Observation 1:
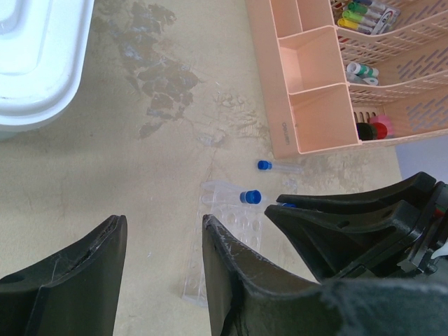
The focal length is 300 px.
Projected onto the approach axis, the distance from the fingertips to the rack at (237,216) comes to 13.3 cm.
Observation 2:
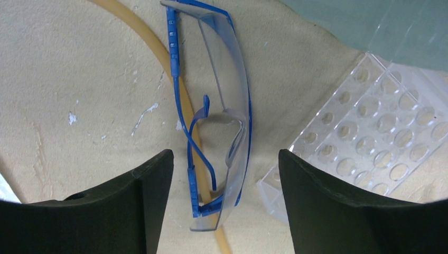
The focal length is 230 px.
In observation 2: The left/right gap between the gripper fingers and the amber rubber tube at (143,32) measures 5.1 cm left.
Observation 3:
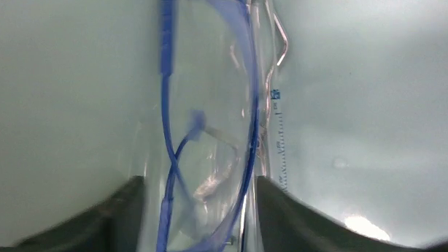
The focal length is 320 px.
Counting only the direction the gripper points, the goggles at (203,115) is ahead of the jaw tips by 4.7 cm.
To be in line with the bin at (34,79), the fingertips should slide 5.0 cm left.
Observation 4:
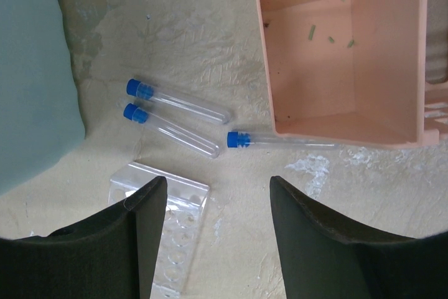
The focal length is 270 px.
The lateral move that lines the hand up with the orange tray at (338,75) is 8.6 cm right.
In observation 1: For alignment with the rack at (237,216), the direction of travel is right.
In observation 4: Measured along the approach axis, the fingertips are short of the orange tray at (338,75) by 8.2 cm.
